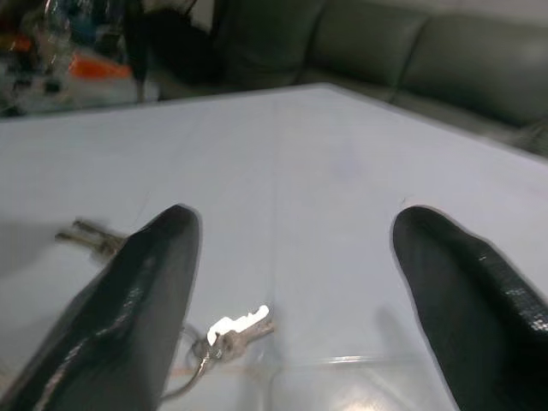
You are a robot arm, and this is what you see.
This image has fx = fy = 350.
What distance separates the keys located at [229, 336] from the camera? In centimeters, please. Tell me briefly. About 19.9 cm.
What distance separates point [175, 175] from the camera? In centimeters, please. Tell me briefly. About 34.6 cm.
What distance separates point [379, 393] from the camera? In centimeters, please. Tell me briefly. About 18.6 cm.
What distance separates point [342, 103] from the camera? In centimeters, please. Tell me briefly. About 83.6 cm.
